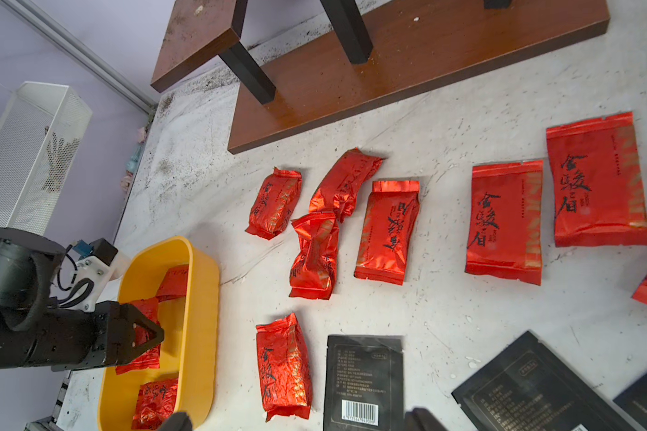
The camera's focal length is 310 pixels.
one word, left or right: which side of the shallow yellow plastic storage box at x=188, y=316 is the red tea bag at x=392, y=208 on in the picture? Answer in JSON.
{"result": "right"}
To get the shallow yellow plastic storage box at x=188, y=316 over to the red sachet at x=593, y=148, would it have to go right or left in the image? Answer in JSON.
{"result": "right"}
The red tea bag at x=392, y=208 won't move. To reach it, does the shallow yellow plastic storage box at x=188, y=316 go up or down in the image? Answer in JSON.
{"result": "up"}
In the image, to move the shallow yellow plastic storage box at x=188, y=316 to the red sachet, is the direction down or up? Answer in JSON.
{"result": "up"}
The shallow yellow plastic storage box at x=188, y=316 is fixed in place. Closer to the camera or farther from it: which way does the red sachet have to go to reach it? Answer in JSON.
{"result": "farther"}
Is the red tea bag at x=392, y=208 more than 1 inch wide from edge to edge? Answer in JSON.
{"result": true}
